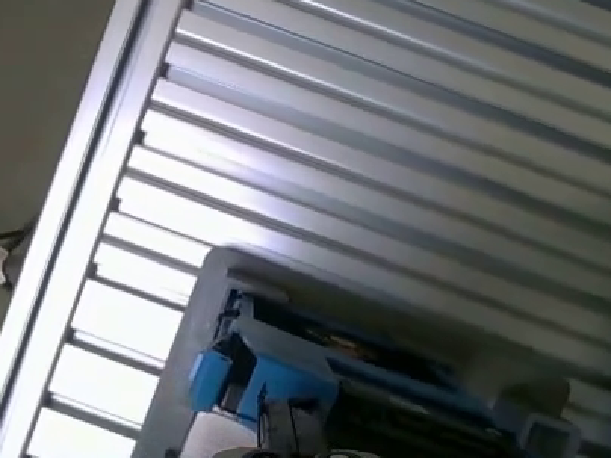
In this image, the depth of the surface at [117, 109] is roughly 0.33 meters.
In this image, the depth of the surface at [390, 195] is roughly 0.34 meters.
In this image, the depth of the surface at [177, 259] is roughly 0.33 meters.
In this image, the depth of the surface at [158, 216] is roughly 0.33 meters.
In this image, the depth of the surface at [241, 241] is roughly 0.33 meters.
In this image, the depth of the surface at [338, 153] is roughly 0.34 meters.
